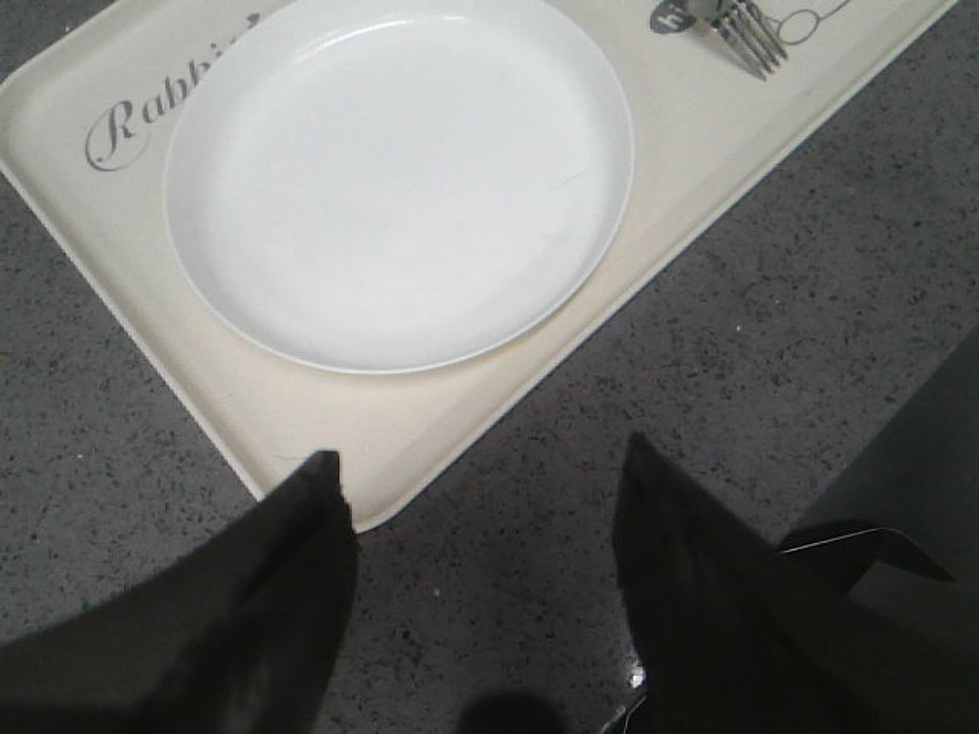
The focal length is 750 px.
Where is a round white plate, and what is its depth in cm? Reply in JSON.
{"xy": [400, 175], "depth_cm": 31.3}
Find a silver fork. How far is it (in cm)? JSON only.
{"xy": [759, 46], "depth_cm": 32.5}
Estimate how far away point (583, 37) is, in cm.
31.2
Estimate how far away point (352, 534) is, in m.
0.114
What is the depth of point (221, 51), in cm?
35.0
